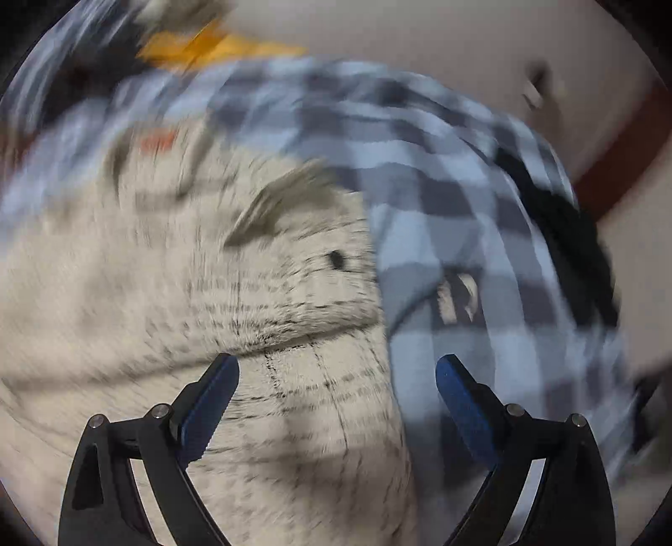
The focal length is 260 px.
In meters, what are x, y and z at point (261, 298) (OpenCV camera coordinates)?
(-0.065, 0.015, 0.225)

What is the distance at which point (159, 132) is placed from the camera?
0.286 metres

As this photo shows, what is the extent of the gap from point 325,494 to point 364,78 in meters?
0.716

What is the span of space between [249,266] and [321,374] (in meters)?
0.121

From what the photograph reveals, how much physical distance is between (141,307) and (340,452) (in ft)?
0.726

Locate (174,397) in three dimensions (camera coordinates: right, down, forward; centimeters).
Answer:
(-13.6, 9.8, 17.0)

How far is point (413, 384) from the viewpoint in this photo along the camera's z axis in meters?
0.221

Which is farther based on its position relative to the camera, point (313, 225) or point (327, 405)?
point (313, 225)

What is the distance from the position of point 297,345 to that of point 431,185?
0.322m

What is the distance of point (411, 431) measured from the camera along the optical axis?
0.655 feet

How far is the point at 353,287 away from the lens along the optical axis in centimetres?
24.4

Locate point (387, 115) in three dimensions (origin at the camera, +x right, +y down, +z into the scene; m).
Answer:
(0.116, -0.361, 0.457)

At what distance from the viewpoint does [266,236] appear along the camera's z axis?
0.257 metres

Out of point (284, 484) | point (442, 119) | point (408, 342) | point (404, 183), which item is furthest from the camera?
point (442, 119)

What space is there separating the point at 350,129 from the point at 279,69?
0.263 meters

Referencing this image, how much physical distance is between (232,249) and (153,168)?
19.7 centimetres

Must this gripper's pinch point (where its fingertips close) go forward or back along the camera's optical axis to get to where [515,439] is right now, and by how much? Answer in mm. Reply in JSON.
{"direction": "back", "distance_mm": 77}

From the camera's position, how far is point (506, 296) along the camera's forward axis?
0.302 meters

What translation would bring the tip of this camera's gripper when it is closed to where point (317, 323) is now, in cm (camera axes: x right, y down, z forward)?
(-1.5, 0.0, 9.3)

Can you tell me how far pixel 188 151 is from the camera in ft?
0.936

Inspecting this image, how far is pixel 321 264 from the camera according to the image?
250mm

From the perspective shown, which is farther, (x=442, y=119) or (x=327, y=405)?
(x=442, y=119)

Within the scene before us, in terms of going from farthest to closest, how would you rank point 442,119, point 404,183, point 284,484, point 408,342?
1. point 442,119
2. point 404,183
3. point 408,342
4. point 284,484

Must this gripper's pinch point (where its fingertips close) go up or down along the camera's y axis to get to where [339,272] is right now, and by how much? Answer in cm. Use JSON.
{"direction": "up", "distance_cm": 4.6}

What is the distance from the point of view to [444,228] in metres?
0.328

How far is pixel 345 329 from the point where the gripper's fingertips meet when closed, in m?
0.096

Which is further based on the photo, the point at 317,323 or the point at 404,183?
the point at 404,183
